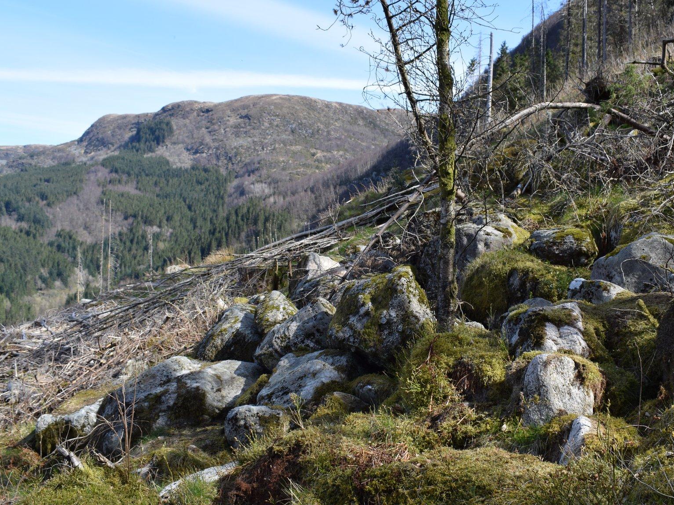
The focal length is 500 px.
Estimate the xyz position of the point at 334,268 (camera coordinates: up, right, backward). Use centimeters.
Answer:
(-29, -3, -931)

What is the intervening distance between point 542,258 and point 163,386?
18.5 ft

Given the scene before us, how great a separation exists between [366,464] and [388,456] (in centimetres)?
18

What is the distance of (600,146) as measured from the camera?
7.43 meters

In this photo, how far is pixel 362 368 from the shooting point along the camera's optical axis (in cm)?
636

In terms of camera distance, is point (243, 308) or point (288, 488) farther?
point (243, 308)

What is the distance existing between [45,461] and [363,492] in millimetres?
4801

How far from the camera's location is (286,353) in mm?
7267

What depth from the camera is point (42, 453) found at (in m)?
6.82

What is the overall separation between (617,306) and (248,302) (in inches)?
278

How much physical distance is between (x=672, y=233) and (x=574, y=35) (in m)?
37.9

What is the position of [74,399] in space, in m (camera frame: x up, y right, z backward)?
(-2.50, -4.43, -8.98)

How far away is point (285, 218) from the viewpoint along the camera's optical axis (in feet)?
259

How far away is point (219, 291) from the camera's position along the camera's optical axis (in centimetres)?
1063

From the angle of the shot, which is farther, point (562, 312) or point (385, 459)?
point (562, 312)

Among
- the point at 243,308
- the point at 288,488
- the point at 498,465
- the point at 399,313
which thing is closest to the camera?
the point at 498,465

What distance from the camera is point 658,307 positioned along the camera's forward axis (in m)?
4.60

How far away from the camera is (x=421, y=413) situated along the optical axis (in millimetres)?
4324

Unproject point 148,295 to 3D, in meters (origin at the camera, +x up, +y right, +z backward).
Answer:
(-0.87, -3.78, -10.54)

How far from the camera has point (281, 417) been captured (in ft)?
17.4

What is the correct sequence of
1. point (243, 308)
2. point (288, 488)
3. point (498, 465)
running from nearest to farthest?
point (498, 465) → point (288, 488) → point (243, 308)

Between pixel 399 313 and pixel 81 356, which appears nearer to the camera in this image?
pixel 399 313

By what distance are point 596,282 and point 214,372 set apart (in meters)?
5.17
